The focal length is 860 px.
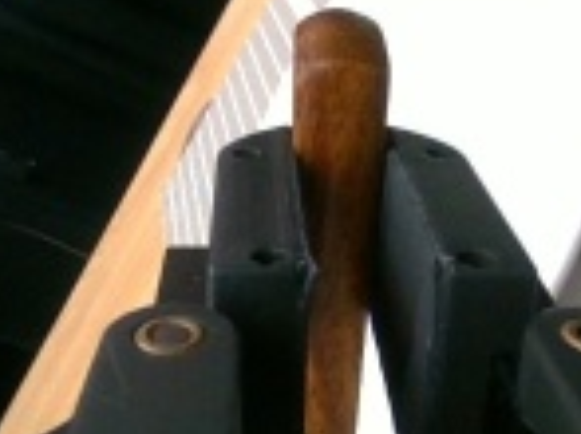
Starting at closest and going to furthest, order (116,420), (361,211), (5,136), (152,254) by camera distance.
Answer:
(116,420), (361,211), (152,254), (5,136)

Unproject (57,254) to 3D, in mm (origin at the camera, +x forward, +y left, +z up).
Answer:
(1658, 454, -72)

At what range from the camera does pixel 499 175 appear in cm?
23.8

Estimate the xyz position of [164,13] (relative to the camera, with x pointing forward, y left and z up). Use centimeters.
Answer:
(225.6, 33.9, 54.5)

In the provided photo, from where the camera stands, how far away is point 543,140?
0.226 metres

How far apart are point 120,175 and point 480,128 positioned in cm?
182.2

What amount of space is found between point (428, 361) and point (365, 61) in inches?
1.24

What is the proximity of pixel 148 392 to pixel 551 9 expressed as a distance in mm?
206

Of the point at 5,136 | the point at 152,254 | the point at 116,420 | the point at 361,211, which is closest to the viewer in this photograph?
the point at 116,420

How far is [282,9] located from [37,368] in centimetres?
36.5

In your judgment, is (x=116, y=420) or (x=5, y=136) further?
(x=5, y=136)

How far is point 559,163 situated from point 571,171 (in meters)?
0.011

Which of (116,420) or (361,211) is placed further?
(361,211)

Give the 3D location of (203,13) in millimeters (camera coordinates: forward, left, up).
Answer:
(2286, 236, 551)

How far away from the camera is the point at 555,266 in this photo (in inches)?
7.39

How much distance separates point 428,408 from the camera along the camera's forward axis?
7.8 cm

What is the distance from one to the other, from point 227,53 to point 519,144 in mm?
321

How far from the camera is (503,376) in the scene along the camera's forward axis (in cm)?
7.4

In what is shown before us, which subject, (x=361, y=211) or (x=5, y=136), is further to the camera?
(x=5, y=136)

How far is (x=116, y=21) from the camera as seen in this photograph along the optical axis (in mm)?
2233

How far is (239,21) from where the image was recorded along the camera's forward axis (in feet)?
1.735

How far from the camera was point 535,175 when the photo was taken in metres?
0.225

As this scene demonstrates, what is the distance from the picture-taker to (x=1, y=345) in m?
1.645
